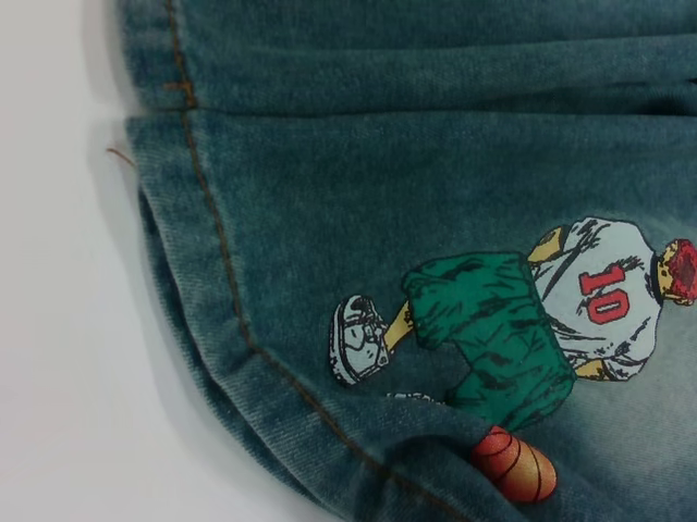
checking depth order, point (455, 141) or point (216, 306) nearer the camera?
Answer:
point (216, 306)
how far away is point (320, 284) from the camera in this shot
Answer:
~194 mm
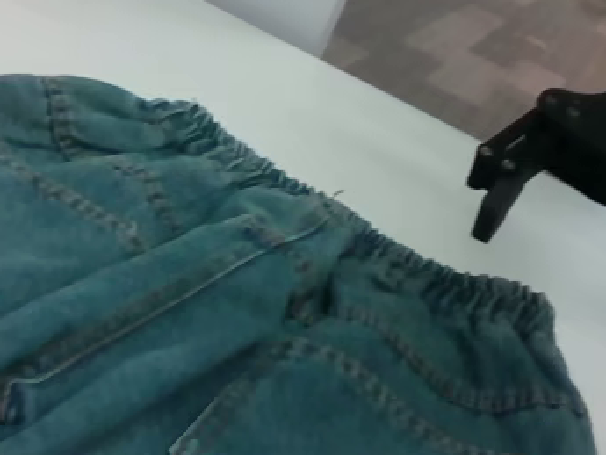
checking depth order, point (178, 213) or point (14, 0) nearer the camera?
Answer:
point (178, 213)
how far away is point (468, 290) from the camera in this shot
Answer:
~514 mm
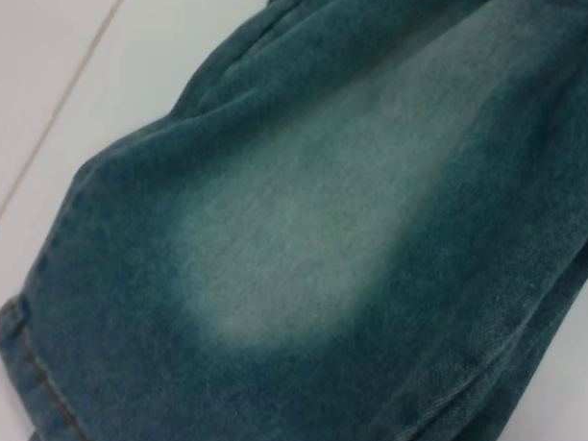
how far away is point (257, 49) from the camera in this shot
Answer:
~270 mm
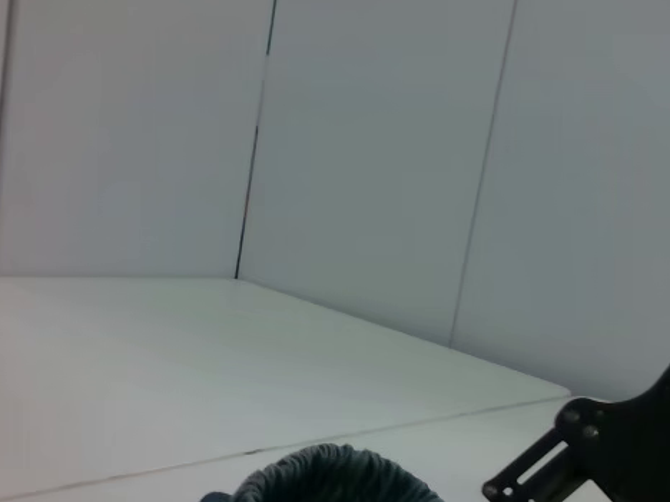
how far away is point (418, 115) from the camera in this shot
Answer:
~1133 mm
